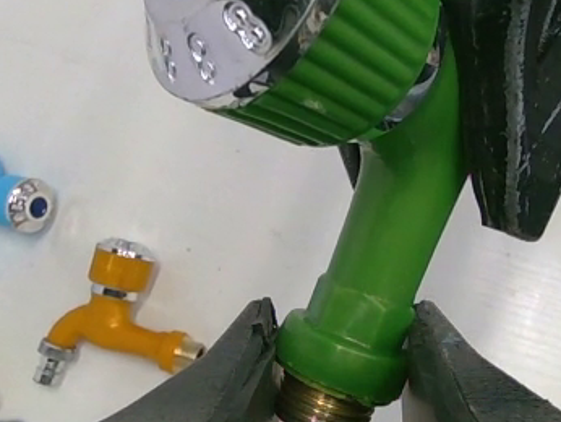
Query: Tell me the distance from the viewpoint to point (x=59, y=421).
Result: around 0.43 m
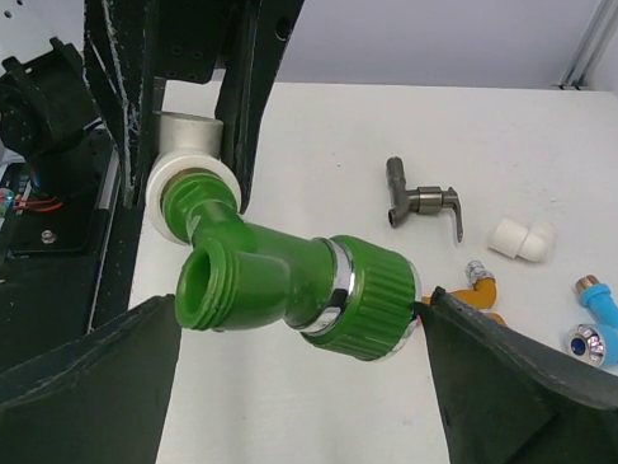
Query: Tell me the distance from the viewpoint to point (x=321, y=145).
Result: around 0.63 m
